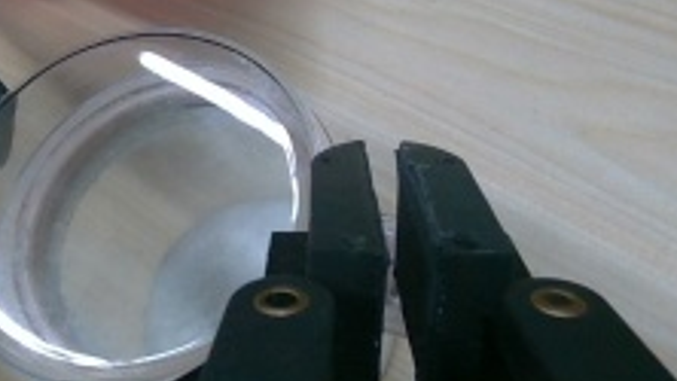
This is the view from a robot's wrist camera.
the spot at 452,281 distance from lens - 0.075 metres
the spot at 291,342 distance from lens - 0.064 metres
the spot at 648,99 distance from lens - 0.228 metres
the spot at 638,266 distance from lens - 0.205 metres
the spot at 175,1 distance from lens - 0.292 metres
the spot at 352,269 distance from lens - 0.077 metres
